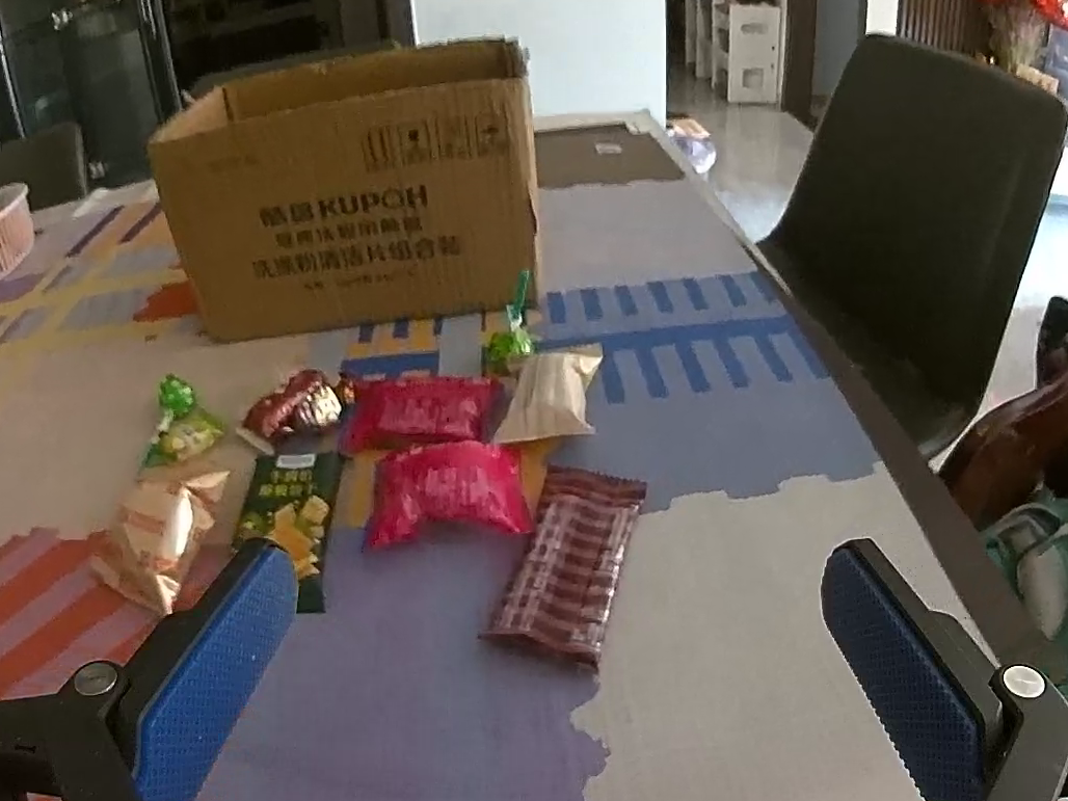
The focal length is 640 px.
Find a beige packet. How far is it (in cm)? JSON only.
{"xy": [548, 407], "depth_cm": 29.6}
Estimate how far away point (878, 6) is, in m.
2.094
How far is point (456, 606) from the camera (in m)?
0.237
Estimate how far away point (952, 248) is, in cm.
60.4
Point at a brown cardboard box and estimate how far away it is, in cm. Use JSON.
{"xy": [374, 187], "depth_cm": 34.1}
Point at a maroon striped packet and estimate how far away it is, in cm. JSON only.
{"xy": [559, 599], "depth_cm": 22.9}
